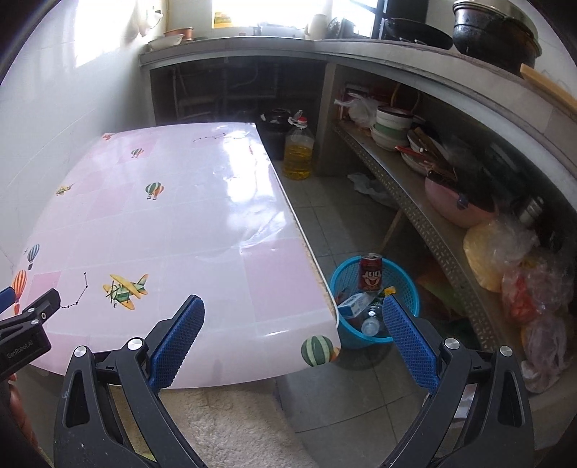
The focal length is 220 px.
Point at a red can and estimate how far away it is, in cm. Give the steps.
Pixel: (370, 272)
Endpoints: (369, 292), (371, 253)
Size in the image = √((371 − 369)² + (292 − 253)²) = 39 px
Real size ≈ 9.9 cm
Distance = focal length × real size ÷ size in the image = 220 × 9.9 ÷ 39 = 55.8 cm
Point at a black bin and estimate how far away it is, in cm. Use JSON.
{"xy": [276, 131], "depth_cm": 112.5}
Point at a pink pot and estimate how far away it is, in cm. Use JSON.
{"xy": [458, 202], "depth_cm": 36.6}
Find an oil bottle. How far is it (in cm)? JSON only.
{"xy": [298, 153], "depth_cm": 107.5}
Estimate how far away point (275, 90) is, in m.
1.184
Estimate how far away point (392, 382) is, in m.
0.517
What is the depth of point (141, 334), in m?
0.157
